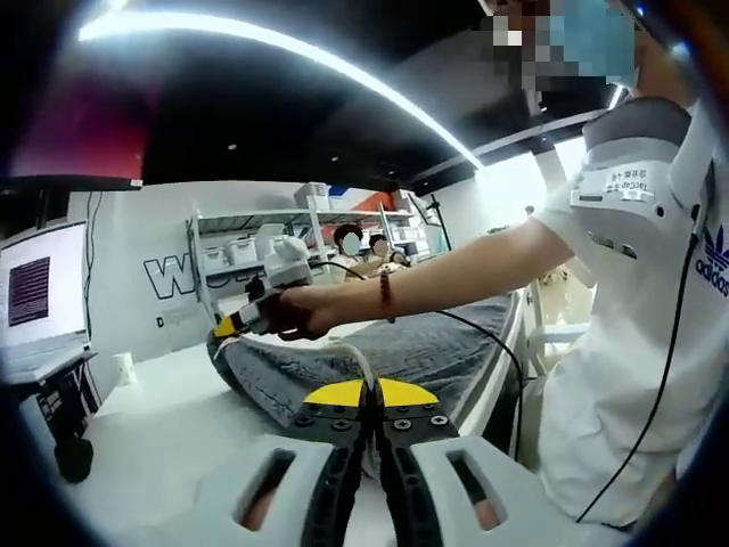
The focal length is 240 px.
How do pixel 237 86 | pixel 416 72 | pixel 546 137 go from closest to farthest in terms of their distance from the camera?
1. pixel 237 86
2. pixel 416 72
3. pixel 546 137

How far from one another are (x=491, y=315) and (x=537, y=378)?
183mm

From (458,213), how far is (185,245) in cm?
588.6

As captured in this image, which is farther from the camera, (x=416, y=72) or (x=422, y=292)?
(x=416, y=72)

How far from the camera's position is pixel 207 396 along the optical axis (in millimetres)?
289

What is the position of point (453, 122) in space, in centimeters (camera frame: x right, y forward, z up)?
(140.6, 322.8, 247.8)

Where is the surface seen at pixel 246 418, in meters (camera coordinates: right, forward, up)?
(-0.140, 0.214, -0.168)

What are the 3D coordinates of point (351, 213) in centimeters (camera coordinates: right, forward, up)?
(-25.0, 342.2, 86.1)

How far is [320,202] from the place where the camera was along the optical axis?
120.63 inches

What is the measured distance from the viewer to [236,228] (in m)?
2.575

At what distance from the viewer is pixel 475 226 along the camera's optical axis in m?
5.596

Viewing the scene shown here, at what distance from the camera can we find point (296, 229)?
3.336m

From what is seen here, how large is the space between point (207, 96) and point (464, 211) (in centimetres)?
588.0

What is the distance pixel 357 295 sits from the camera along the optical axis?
0.988 ft

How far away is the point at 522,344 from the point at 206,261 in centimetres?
251.7

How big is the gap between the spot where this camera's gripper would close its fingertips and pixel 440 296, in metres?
0.177

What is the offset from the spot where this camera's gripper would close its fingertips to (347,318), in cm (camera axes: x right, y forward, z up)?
(-2.4, 18.4, -0.8)

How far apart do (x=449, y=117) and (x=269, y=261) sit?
3.948 m

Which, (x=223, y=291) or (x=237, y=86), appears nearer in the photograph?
(x=237, y=86)

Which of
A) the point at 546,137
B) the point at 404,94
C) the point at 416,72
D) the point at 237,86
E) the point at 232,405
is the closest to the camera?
the point at 232,405

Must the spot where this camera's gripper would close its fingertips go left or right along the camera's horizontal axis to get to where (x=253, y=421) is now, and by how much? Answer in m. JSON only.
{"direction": "left", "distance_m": 0.126}

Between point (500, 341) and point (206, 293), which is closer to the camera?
point (500, 341)

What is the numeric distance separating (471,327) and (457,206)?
20.224 ft

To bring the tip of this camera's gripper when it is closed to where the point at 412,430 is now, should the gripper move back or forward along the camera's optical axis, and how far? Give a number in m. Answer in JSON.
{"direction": "back", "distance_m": 0.055}

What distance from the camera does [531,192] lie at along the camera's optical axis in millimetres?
4587

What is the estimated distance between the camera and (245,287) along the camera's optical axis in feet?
8.462

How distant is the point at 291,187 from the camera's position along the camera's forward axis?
356.8 centimetres
